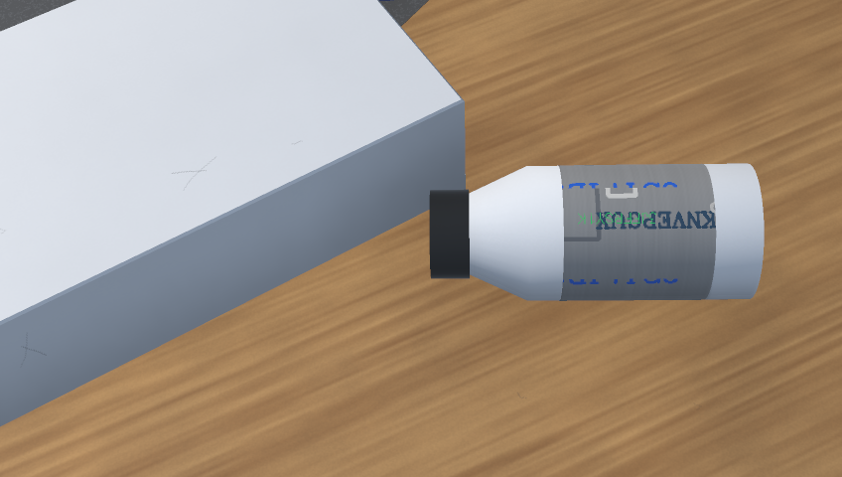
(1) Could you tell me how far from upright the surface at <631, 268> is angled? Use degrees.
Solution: 23
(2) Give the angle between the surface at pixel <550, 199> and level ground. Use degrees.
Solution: 7
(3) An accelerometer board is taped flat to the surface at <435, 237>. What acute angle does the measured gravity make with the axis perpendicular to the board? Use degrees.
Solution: 39
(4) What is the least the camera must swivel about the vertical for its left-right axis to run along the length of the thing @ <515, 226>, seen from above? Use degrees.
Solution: 1
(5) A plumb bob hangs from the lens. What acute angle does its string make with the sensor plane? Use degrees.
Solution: 54
